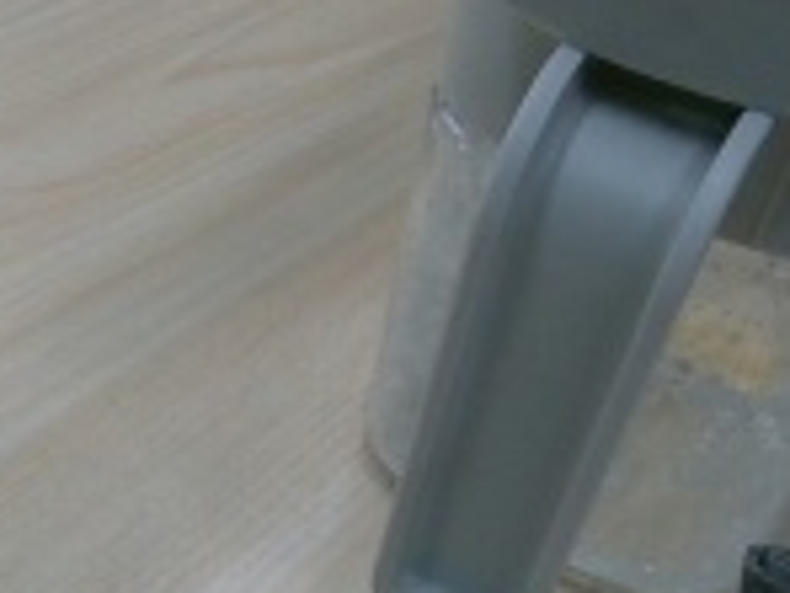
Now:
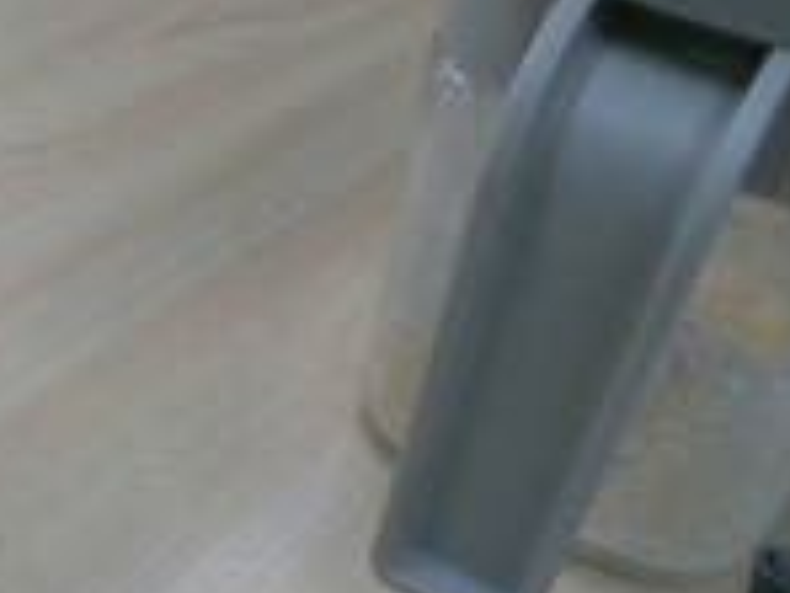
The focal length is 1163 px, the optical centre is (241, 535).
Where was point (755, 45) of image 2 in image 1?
[729, 106]
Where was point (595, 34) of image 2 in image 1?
[581, 94]
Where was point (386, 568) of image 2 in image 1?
[386, 592]
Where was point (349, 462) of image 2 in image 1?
[351, 491]
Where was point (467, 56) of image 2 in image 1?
[463, 108]
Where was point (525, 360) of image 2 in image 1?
[518, 395]
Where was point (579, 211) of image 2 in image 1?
[567, 256]
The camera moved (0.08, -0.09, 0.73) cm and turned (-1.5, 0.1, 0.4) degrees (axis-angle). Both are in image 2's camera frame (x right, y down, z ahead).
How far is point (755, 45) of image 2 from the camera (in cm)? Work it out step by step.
In image 1: (729, 106)
Lens distortion: small
Without the rotation = (729, 106) rotated by (1.5, -0.1, -0.4) degrees = (728, 68)
Parallax in x = 728 - 755 = -27 px
Pixels from centre = 728 - 241 = 487 px
Depth = (focal length * move right - pixels from centre * move ahead) / parallax = (1163 * 0.08 - 487 * 0.73) / (-27) = (93.04 - 355.51) / (-27) = -262.47 / (-27) = 9.7 cm
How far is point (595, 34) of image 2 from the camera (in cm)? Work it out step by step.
In image 1: (581, 94)
Lens distortion: small
Without the rotation = (581, 94) rotated by (1.5, -0.1, -0.4) degrees = (579, 57)
Parallax in y = 57 - 34 = 23 px
Pixels from centre = 57 - 535 = -478 px
Depth = (focal length * move down - pixels from centre * move ahead) / parallax = (1163 * (-0.09) - (-478) * 0.73) / 23 = (-104.67 - (-348.94)) / 23 = 244.27 / 23 = 10.6 cm
